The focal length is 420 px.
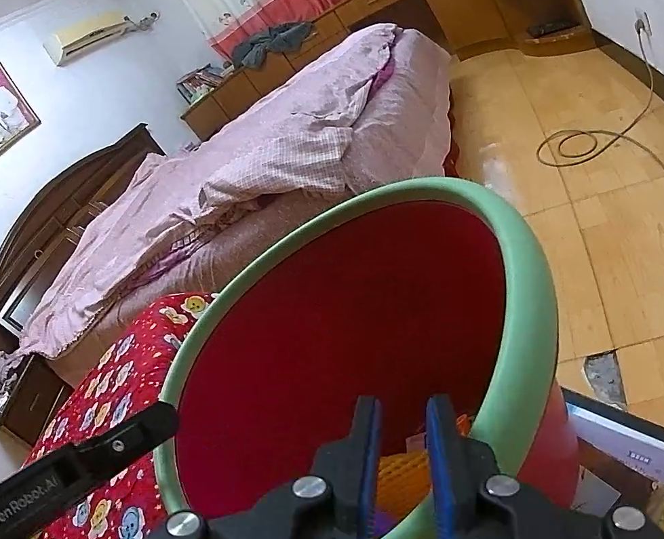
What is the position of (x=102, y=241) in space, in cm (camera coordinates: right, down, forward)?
(-128.6, -17.4, 207.0)

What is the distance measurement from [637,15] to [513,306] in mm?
1544

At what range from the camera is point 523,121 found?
146.8 cm

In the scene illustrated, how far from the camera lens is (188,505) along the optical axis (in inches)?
7.60

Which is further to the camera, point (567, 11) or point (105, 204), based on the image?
point (105, 204)

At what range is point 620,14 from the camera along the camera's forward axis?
109.5cm

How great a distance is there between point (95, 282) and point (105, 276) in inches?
4.92

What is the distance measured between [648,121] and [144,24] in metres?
4.051

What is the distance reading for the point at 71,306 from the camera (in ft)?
5.155

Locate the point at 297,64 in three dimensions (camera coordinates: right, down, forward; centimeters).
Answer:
(-31.4, -158.1, 294.1)

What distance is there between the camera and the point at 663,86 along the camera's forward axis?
0.987 m

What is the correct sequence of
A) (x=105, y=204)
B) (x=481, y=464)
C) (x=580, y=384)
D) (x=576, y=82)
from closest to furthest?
(x=481, y=464) < (x=580, y=384) < (x=576, y=82) < (x=105, y=204)

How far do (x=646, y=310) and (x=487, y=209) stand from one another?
722 mm

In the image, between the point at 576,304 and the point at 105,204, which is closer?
the point at 576,304

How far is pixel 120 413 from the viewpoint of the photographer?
0.335 meters

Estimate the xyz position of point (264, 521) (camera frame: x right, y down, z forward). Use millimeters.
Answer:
(-14, 45, 66)

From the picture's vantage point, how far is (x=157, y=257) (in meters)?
1.084

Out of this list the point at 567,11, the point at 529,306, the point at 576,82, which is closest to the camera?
the point at 529,306

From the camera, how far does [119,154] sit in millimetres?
2780

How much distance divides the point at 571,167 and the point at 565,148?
0.134 metres

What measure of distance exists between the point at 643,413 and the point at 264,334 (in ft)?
2.065

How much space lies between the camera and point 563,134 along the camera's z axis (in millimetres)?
1249

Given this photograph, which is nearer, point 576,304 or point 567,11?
point 576,304
